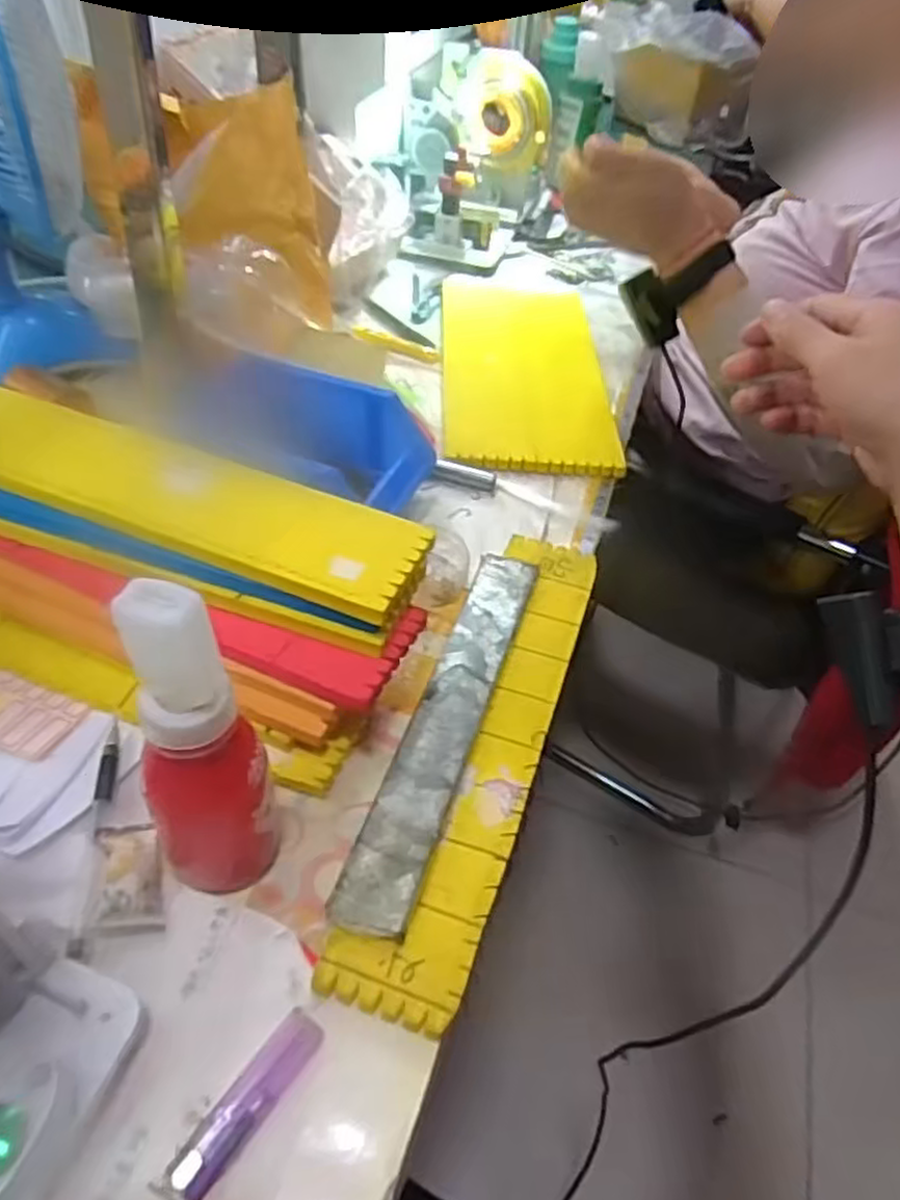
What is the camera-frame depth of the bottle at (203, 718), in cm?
33.3
